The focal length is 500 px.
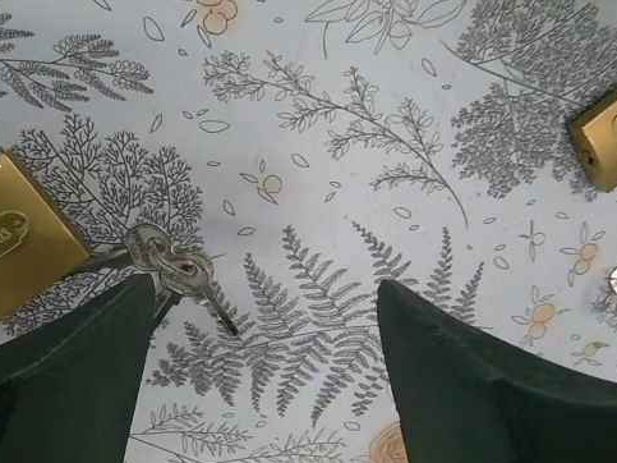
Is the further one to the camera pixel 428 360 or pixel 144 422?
pixel 144 422

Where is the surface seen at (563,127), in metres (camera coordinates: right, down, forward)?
(0.111, -0.045, 0.226)

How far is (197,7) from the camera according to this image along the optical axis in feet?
0.553

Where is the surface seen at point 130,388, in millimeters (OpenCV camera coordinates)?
(-46, 40, 126)

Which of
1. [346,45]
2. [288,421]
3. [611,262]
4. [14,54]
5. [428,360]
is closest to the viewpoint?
[428,360]

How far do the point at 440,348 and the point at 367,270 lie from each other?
12.3 cm

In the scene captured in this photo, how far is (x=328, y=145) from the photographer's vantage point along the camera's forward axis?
0.650 feet

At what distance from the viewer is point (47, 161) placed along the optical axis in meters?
0.170

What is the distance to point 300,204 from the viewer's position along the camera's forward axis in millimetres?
203

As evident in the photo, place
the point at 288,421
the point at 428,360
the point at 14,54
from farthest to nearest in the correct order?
the point at 288,421
the point at 14,54
the point at 428,360

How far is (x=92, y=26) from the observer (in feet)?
0.528

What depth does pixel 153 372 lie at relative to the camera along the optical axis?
0.682ft

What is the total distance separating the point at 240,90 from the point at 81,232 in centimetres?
7.9

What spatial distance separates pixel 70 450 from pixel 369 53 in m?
0.163

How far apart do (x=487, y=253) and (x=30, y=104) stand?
199 millimetres

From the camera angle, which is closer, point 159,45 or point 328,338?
point 159,45

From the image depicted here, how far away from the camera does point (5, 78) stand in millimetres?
158

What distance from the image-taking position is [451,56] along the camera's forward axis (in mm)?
201

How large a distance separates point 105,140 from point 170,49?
1.55 inches

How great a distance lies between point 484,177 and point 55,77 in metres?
0.175

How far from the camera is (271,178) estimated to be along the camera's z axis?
0.196 m

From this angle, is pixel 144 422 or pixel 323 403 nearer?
pixel 144 422

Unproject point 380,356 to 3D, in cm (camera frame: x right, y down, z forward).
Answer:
(3.3, 5.8, 23.8)
